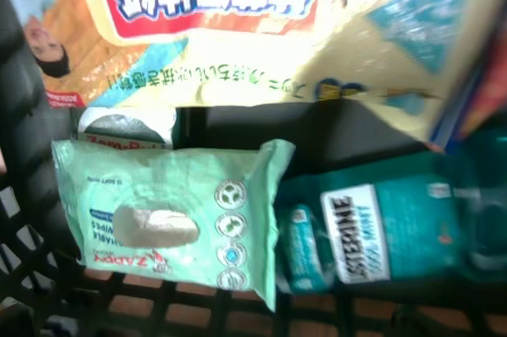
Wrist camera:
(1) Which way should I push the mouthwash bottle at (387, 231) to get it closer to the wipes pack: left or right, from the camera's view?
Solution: left
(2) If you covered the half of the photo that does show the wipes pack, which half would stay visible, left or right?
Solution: right
